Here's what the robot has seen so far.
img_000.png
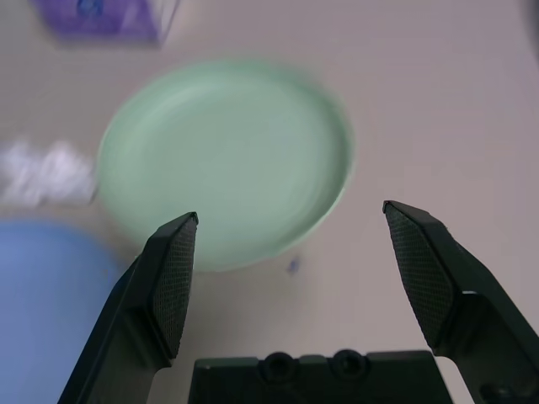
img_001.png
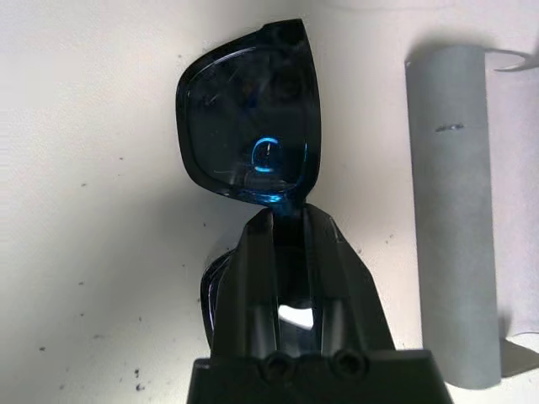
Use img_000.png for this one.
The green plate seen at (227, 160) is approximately 19 centimeters in width.
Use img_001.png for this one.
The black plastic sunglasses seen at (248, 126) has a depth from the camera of 12 centimeters.
